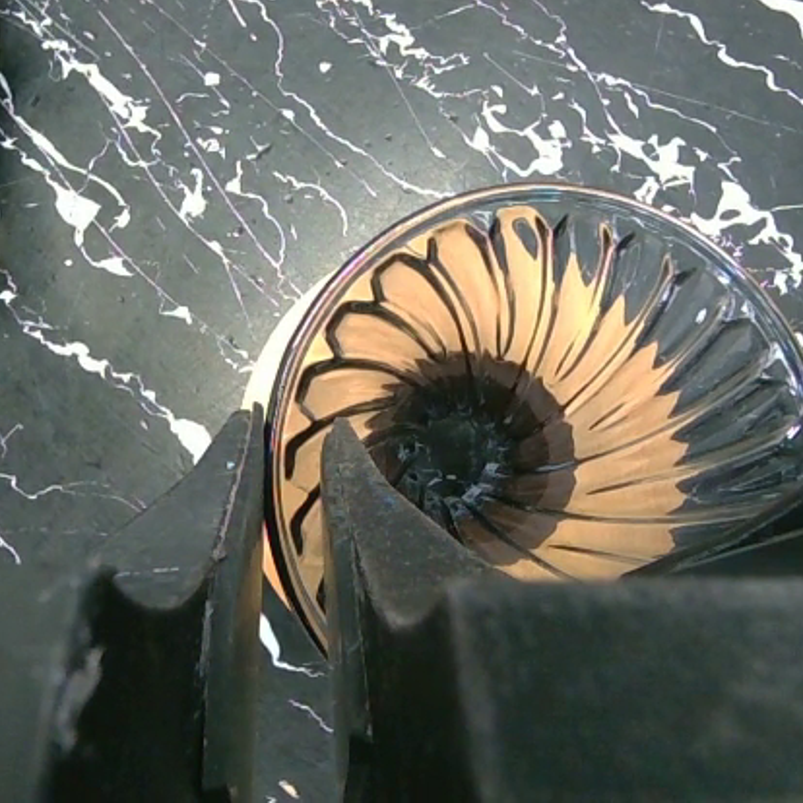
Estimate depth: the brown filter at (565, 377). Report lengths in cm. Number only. 19.0
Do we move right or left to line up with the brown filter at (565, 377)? right
